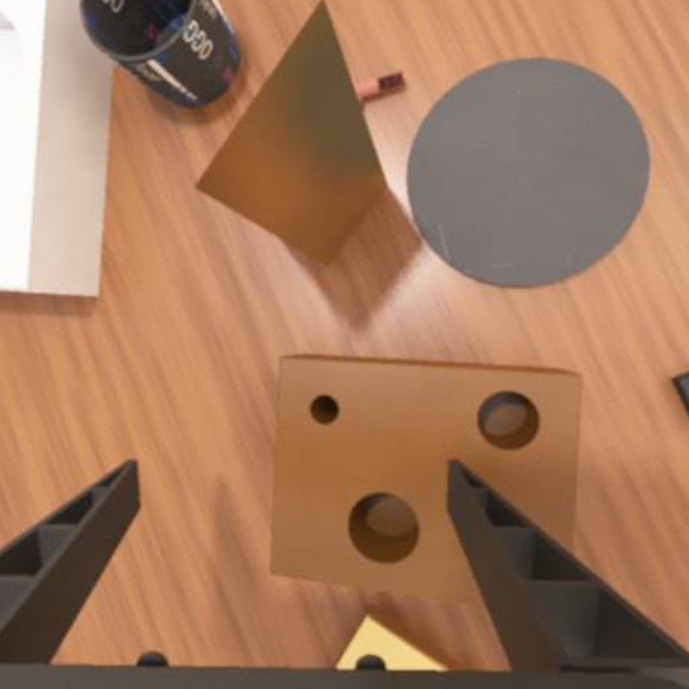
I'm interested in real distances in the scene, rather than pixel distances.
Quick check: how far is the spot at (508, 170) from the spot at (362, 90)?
around 0.064 m
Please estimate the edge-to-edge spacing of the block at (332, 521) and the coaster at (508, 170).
around 0.030 m
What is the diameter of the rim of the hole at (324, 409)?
around 0.010 m
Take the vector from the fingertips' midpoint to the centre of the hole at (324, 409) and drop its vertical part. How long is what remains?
around 0.021 m
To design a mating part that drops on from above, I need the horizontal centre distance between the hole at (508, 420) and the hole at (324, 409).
around 0.060 m
